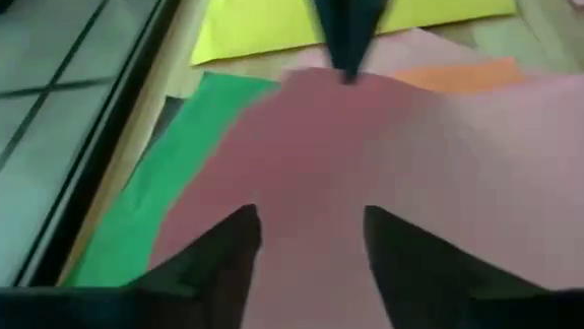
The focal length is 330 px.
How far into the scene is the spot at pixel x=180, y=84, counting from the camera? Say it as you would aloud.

thirty-three centimetres

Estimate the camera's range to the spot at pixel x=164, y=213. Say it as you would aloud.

twenty-four centimetres

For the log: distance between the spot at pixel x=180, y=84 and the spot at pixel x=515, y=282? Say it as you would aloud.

thirty-two centimetres

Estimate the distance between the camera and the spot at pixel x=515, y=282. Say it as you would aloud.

six centimetres

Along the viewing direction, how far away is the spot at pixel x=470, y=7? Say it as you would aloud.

thirty centimetres

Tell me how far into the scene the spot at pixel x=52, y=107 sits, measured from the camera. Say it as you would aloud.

one hundred seventy-nine centimetres

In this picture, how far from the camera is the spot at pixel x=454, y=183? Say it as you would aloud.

twenty-one centimetres

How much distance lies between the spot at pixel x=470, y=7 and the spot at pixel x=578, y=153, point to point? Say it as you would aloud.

seventeen centimetres

